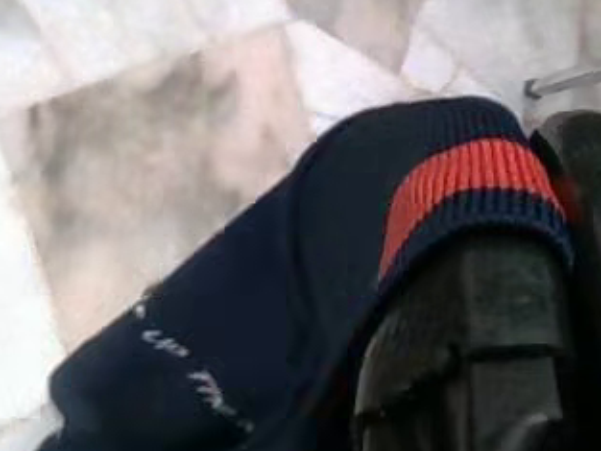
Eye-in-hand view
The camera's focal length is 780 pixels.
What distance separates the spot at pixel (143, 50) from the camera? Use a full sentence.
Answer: From where the picture was taken, the spot at pixel (143, 50) is about 96.7 centimetres away.
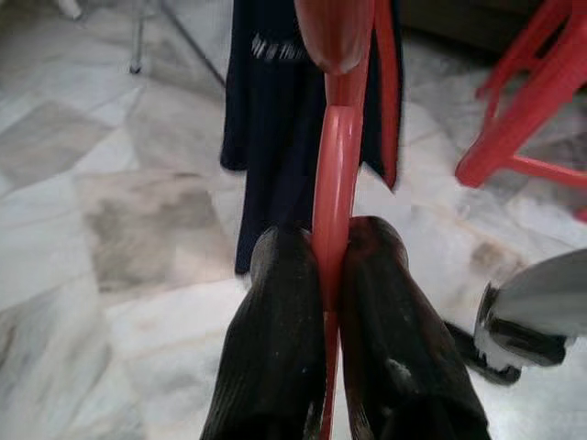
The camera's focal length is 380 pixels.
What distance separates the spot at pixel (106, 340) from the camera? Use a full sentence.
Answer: From where the picture was taken, the spot at pixel (106, 340) is about 77.9 centimetres away.
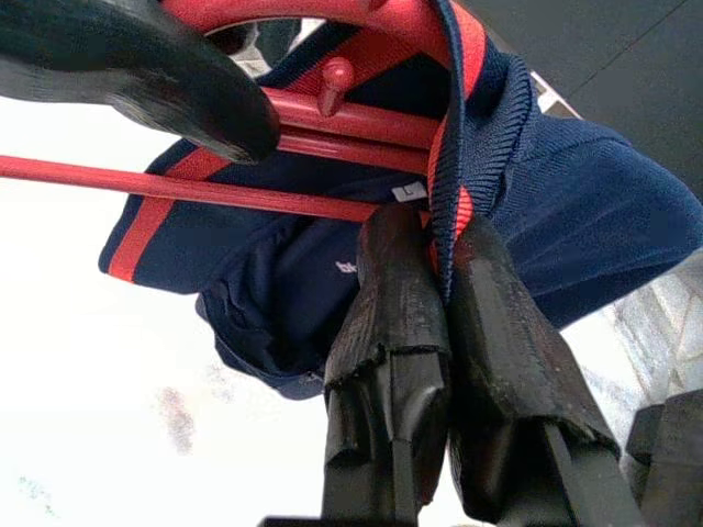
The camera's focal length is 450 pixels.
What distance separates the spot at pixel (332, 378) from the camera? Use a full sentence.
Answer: From where the picture was taken, the spot at pixel (332, 378) is about 6.0 centimetres away.
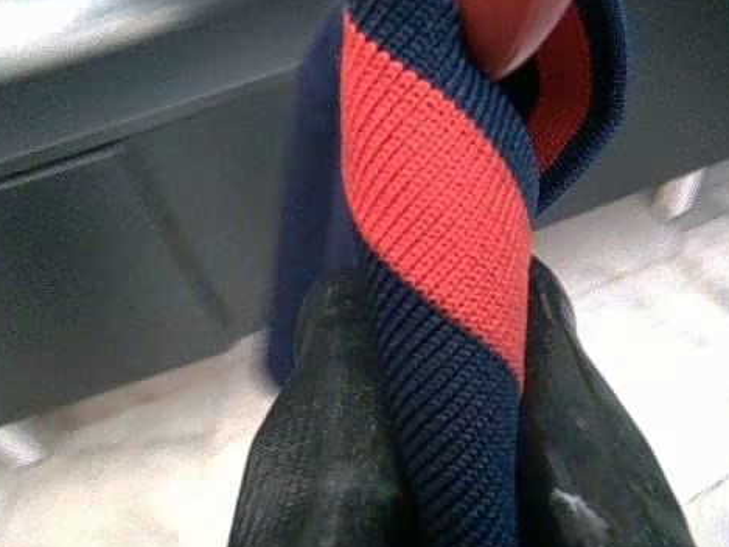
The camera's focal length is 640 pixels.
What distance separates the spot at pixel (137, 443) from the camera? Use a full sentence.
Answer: From where the picture was taken, the spot at pixel (137, 443) is about 97.1 centimetres away.
